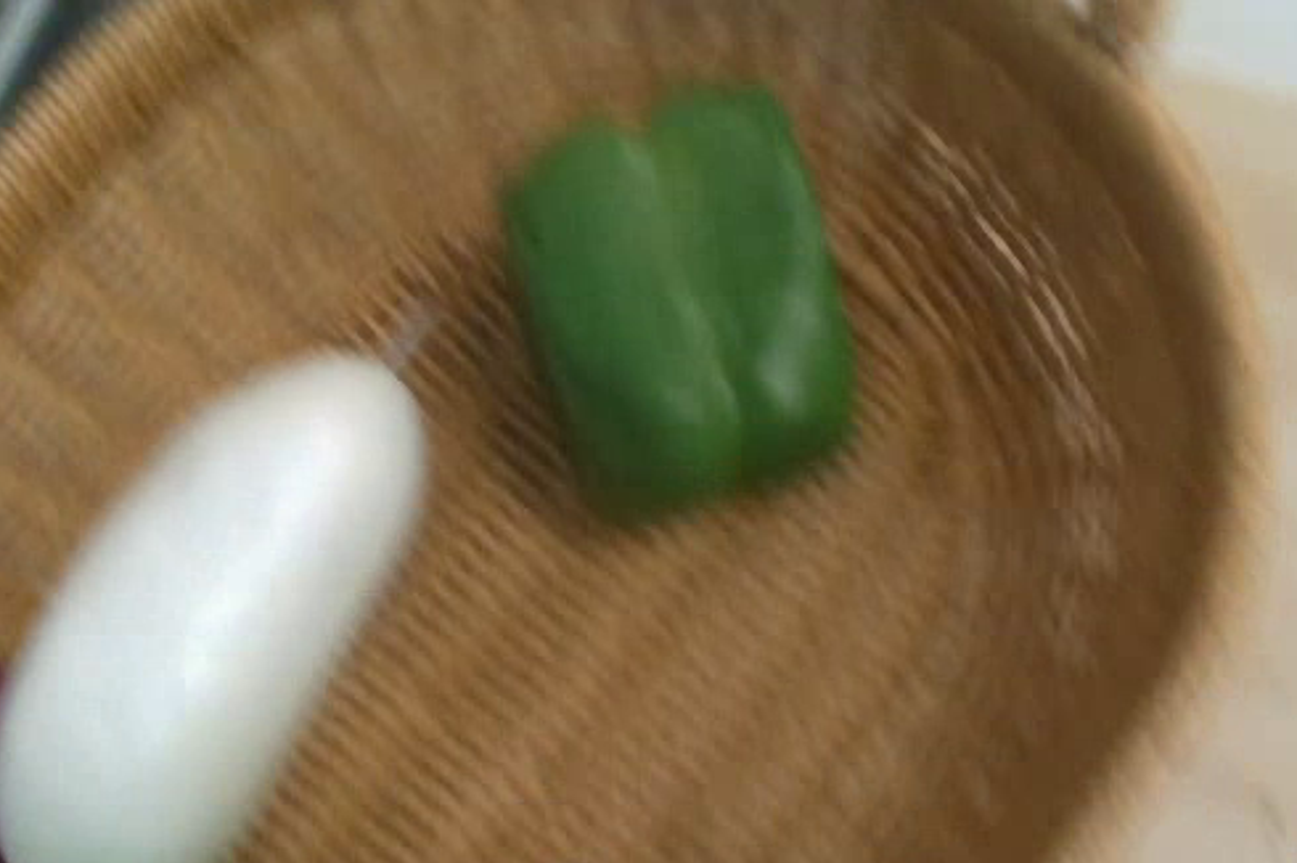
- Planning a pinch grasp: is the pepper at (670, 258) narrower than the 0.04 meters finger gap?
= no
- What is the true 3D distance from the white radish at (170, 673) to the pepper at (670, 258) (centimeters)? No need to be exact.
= 13
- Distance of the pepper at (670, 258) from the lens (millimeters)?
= 315
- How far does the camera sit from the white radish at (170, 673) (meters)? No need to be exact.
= 0.31
